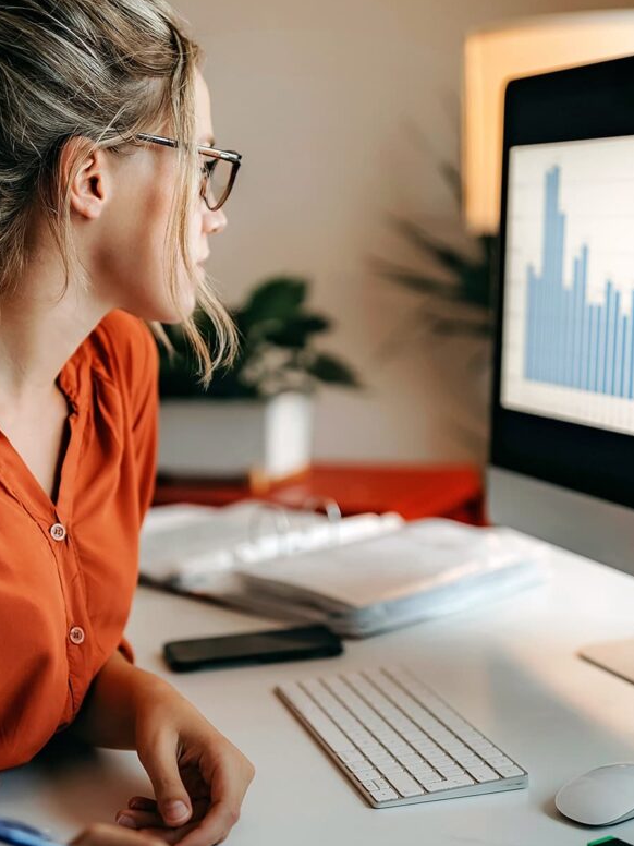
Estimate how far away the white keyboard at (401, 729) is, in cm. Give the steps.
Edge pixels: (273, 691), (527, 783)
Actual size across the line of sight: about 20.6 cm
Apparent size = sqrt((527 - 273)^2 + (783 - 691)^2) = 270 px
Focal length: about 1170 px
Distance from the camera = focal length * actual size / apparent size = 1170 * 20.6 / 270 = 89.3 cm
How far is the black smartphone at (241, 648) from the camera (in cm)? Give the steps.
Edge pixels: (162, 657), (342, 639)
Actual size across the line of sight: about 17.0 cm
Apparent size = sqrt((342 - 162)^2 + (657 - 639)^2) = 181 px
Distance from the camera = focal length * actual size / apparent size = 1170 * 17.0 / 181 = 109.9 cm
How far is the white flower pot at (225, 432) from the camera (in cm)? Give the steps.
Edge pixels: (157, 445), (312, 434)
Actual size across the line of sight: about 27.6 cm
Apparent size = sqrt((312 - 157)^2 + (445 - 434)^2) = 155 px
Distance from the camera = focal length * actual size / apparent size = 1170 * 27.6 / 155 = 208.3 cm
